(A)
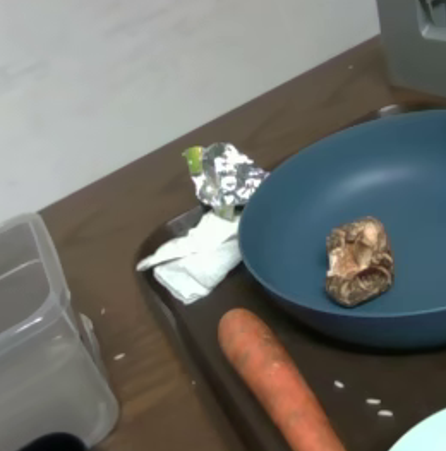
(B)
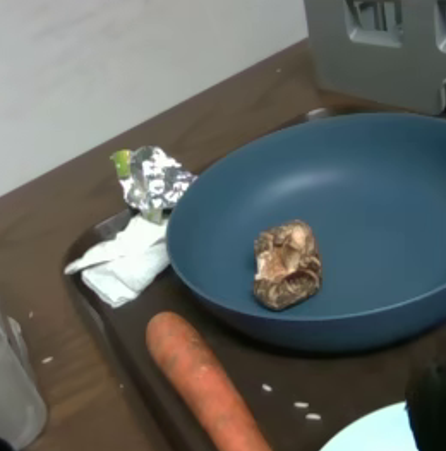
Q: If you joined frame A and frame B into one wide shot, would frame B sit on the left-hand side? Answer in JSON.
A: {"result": "no"}
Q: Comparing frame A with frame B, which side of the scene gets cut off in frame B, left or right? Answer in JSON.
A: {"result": "left"}
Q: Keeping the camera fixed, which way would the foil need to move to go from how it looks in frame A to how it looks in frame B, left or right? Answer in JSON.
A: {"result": "left"}
